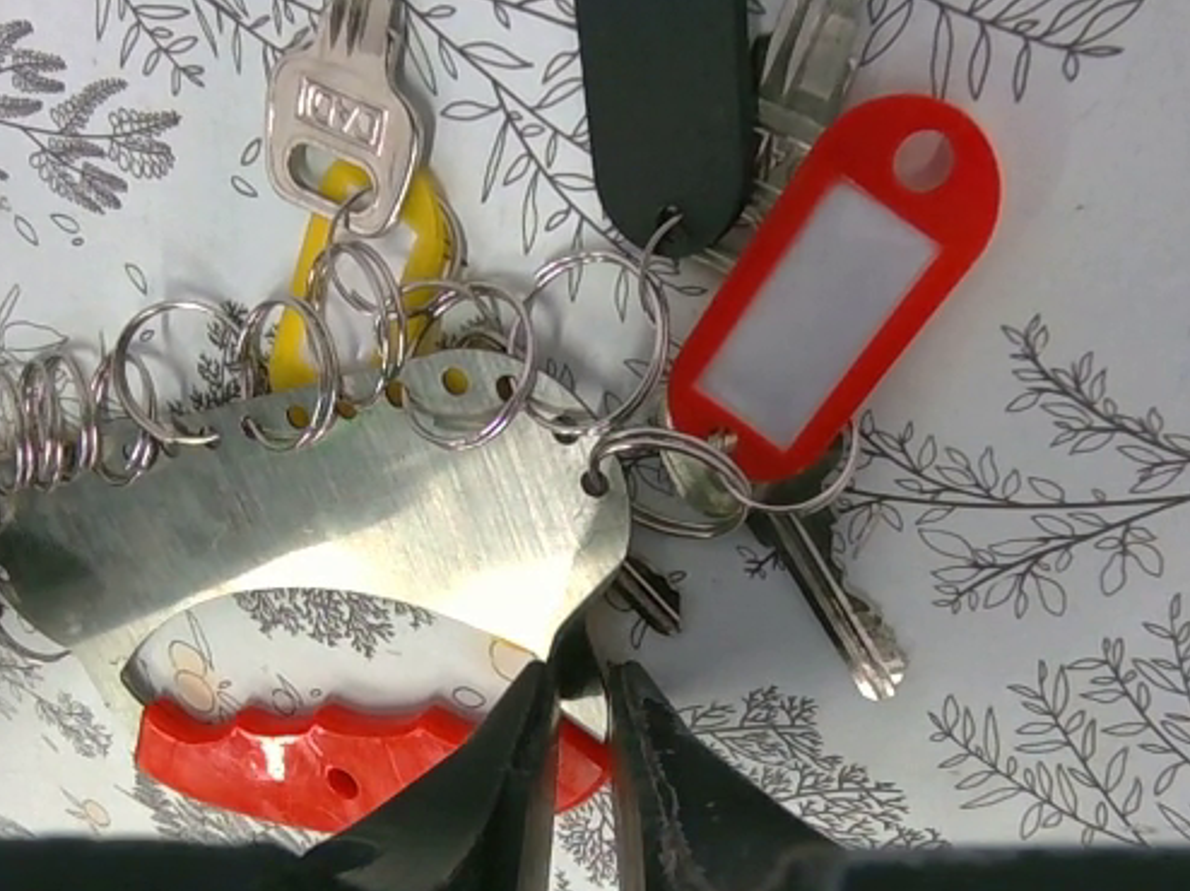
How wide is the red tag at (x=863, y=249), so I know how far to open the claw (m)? I'd say 0.022 m.
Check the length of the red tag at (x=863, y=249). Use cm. Estimated 4.5 cm.
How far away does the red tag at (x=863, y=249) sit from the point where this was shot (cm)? About 10.9 cm from the camera.
